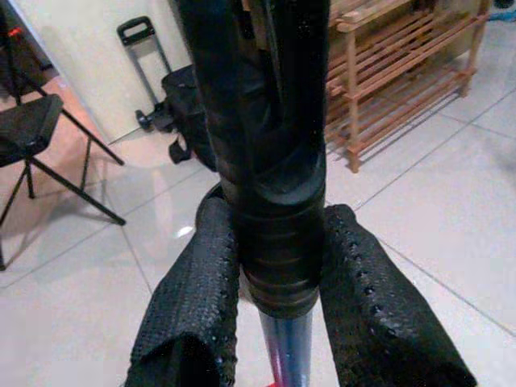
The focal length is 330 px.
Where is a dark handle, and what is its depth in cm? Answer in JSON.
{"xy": [127, 39], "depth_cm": 134.1}
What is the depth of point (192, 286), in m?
0.061
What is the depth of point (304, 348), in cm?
12.7
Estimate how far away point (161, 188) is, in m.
1.193
